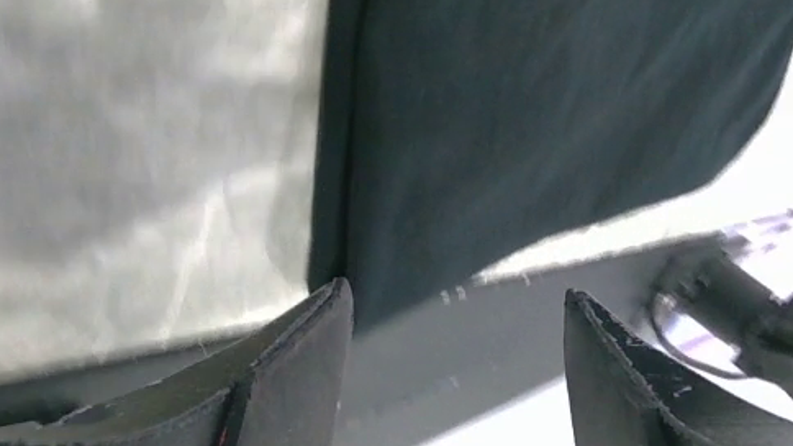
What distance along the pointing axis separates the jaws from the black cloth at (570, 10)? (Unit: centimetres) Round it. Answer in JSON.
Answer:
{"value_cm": 10}
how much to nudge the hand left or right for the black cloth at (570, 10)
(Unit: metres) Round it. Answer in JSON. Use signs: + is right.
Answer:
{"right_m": 0.03}
